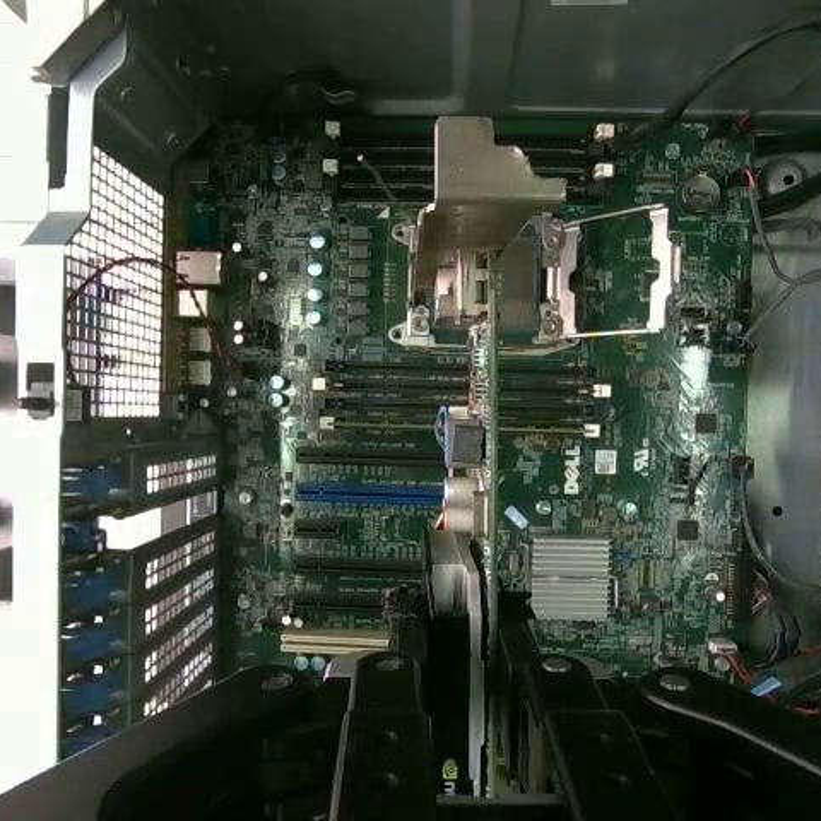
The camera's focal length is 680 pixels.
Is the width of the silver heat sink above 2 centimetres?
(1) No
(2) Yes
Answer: 2
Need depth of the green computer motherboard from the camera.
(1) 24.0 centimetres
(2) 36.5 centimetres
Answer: 2
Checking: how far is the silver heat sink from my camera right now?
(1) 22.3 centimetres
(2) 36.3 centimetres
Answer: 2
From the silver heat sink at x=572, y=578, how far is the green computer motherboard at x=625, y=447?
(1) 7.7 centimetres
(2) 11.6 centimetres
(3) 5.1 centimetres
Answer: 1
